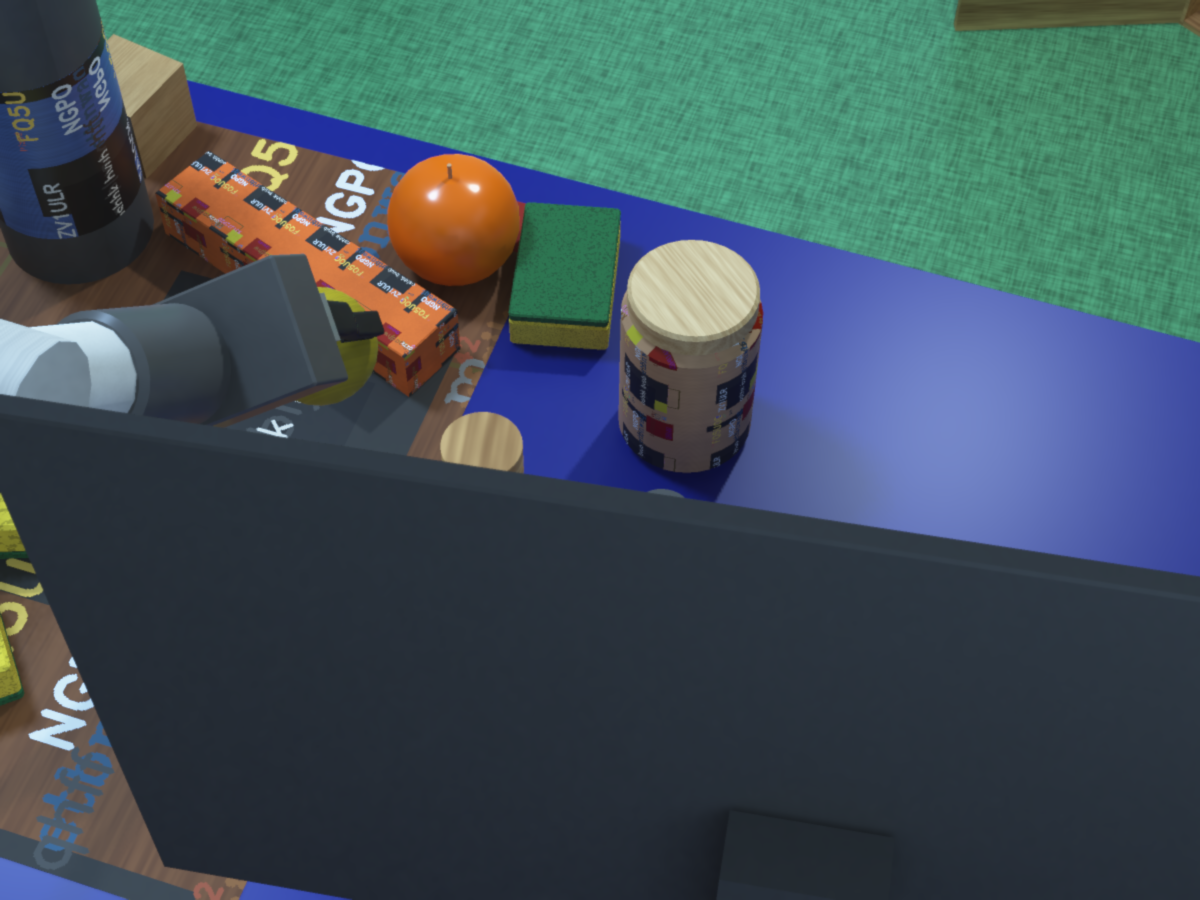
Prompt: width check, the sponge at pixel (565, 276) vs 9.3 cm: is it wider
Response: No.

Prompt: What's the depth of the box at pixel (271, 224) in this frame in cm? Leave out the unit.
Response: 111.9

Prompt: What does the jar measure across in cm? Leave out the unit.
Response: 7.2

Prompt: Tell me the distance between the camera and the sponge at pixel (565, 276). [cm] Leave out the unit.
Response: 111.0

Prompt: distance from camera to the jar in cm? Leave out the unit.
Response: 98.1

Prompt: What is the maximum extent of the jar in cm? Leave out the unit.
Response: 13.0

